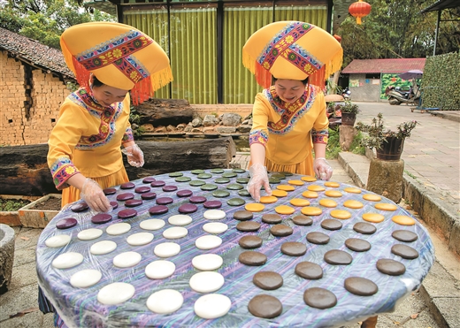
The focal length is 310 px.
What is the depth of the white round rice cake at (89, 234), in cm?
123.2
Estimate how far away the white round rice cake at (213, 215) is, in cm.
141.3
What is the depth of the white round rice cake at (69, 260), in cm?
104.1
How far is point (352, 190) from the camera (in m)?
1.731
